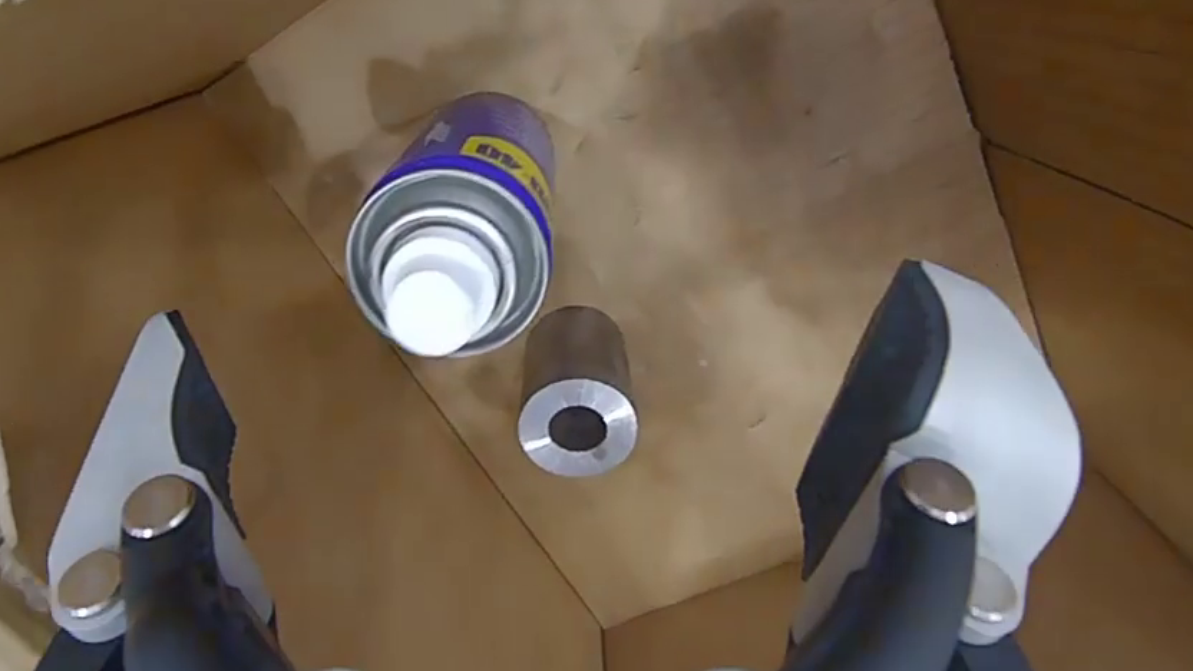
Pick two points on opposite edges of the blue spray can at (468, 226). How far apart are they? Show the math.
True size ≈ 4.2 cm
Edge pixels: (350, 226), (551, 226)
Size in pixels = 551 - 350 = 201 px
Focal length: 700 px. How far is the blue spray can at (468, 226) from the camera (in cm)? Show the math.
Distance = focal length × true size / size in pixels = 700 × 4.2 / 201 = 14.6 cm
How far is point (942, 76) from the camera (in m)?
0.221
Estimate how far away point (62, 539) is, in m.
0.090
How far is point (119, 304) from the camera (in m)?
0.159
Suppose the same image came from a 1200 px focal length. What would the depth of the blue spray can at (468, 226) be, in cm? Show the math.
Distance = focal length × true size / size in pixels = 1200 × 4.2 / 201 = 25.1 cm
